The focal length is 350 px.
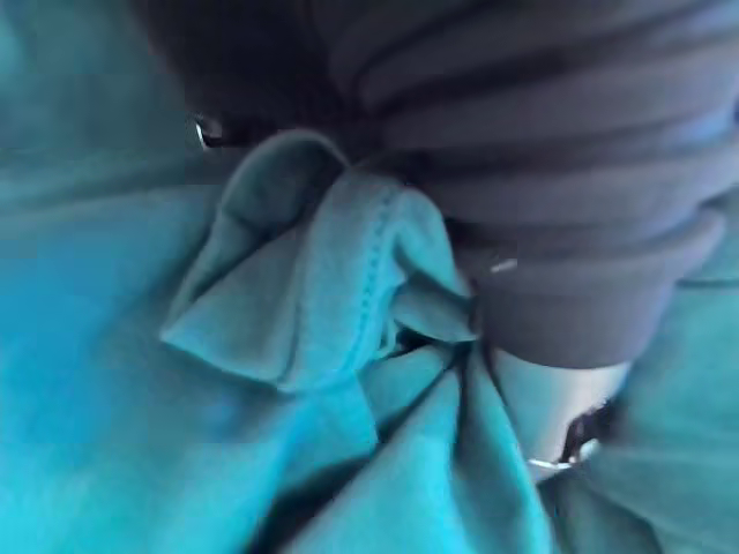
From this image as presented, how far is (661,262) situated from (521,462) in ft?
0.159

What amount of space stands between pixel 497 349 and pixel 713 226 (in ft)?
0.144

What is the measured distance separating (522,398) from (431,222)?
4.7 cm

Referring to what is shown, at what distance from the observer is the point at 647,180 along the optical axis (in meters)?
0.102

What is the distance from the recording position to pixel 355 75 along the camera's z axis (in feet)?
0.215

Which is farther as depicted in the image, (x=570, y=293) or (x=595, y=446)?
(x=595, y=446)

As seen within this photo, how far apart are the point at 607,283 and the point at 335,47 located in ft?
0.213

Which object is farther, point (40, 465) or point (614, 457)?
point (614, 457)

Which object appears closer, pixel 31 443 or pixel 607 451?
pixel 31 443

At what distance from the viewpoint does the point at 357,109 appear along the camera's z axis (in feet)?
0.243

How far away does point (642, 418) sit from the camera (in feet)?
0.279

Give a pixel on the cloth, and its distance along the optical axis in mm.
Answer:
(335,290), 64 mm

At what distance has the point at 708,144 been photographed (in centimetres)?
10.0

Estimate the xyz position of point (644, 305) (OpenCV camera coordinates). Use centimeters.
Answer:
(5.1, 0.3, 6.7)

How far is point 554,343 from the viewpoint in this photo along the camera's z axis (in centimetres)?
7.3

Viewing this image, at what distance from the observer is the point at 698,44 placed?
8.5cm

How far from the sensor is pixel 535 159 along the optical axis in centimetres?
10.5

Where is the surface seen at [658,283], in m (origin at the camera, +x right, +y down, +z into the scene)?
(0.051, -0.001, 0.064)
